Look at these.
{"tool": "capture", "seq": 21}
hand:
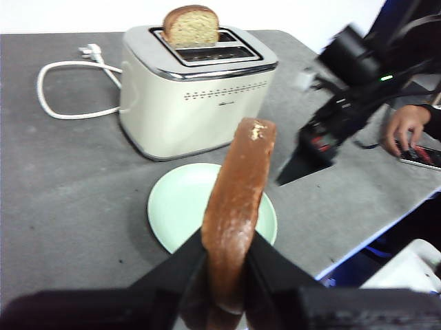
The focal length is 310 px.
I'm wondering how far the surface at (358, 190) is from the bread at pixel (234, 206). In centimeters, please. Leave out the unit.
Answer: 60.9
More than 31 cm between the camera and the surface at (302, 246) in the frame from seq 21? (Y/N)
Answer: Y
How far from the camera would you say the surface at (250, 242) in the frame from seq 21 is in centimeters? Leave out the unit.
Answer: 9.8
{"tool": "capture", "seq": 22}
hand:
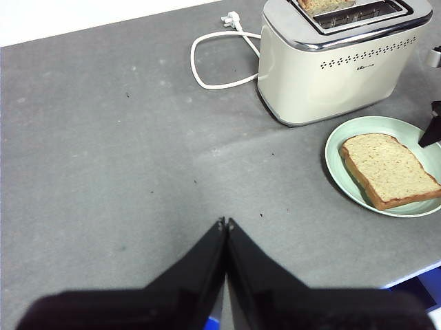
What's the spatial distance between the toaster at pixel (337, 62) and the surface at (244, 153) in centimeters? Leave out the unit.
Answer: 20.8
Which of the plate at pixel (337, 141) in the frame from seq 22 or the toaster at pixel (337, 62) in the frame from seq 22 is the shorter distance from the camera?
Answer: toaster
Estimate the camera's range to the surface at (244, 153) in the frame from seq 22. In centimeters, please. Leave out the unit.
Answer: 55.6
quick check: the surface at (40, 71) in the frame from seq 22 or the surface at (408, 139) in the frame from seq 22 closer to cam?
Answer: surface at (408, 139) in the frame from seq 22
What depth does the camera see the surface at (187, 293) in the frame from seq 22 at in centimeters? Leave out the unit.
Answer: 6.3
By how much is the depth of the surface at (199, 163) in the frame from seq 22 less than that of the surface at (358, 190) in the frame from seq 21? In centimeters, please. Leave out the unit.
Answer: 9.6
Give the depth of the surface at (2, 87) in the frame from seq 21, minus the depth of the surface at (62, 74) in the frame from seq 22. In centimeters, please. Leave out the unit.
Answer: -11.7
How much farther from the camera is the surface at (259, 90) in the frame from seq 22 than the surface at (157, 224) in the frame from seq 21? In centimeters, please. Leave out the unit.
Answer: 16.6
